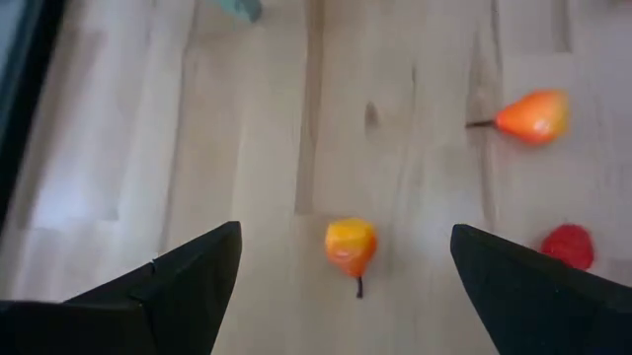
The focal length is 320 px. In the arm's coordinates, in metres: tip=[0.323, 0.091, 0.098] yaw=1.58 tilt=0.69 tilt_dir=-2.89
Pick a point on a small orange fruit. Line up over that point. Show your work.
Small orange fruit: pixel (350, 245)
Spot straight below the gripper: (362, 254)
Offset right in the picture: about -0.006 m
Offset up in the picture: about 0.005 m
Picture right, in the arm's axes = (cos(yaw), sin(yaw)) = (cos(1.58), sin(1.58)) = (-0.009, 1.000)
Picture up, in the arm's axes = (-sin(yaw), cos(yaw)) = (-1.000, -0.009)
Move = offset right * picture right + offset up * picture up = -0.006 * (-0.009, 1.000) + 0.005 * (-1.000, -0.009) = (-0.005, -0.006) m
Target = tip + move = (0.323, 0.091) + (-0.005, -0.006) = (0.318, 0.085) m
Distance to move = sqrt((-0.005)^2 + (-0.006)^2) = 0.008 m
Lined up before the move (within 0.02 m)? 0.008 < 0.02, so yes
